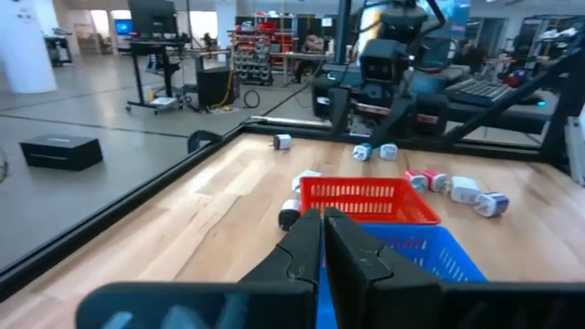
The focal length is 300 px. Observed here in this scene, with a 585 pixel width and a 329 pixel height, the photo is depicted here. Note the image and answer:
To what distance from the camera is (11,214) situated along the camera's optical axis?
1970 mm

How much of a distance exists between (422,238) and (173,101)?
15.486 ft

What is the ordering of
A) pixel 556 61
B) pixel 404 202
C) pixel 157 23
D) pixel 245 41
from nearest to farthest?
pixel 404 202
pixel 556 61
pixel 157 23
pixel 245 41

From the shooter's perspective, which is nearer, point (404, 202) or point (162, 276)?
point (162, 276)

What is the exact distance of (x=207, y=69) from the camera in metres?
4.551

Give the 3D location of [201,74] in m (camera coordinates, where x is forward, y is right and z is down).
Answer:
(4.491, -1.423, -1.418)

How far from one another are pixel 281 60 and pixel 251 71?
0.662 m

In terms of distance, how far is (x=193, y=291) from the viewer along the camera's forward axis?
34 millimetres

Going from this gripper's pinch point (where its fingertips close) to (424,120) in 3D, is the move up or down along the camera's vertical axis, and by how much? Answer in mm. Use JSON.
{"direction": "up", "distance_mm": 82}

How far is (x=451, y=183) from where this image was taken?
0.497m

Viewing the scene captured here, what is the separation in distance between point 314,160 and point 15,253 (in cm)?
194.0

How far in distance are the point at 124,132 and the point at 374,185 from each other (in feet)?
12.485

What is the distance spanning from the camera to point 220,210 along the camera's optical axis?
1.420ft

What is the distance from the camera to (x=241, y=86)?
5.941 metres

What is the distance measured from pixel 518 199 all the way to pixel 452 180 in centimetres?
11.5

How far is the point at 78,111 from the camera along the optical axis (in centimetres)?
432.5

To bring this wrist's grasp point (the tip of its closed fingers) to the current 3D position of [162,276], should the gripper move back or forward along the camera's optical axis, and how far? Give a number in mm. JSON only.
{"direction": "forward", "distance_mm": 199}

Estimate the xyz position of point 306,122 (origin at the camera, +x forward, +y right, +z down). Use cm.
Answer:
(83.5, 3.3, -12.8)

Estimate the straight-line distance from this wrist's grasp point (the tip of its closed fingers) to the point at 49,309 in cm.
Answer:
30.3

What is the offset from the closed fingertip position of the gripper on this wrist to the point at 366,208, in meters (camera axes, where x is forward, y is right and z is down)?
(0.318, 0.092, 0.040)

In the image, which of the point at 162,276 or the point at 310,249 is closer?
the point at 310,249

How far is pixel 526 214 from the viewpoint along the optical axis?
1.459ft

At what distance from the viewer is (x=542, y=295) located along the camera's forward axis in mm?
35

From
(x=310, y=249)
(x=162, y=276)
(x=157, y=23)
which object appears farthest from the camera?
(x=157, y=23)

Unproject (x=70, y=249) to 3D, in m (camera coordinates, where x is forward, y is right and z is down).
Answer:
(0.336, -0.257, 0.095)

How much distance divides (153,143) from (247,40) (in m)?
3.105

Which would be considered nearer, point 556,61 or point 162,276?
point 162,276
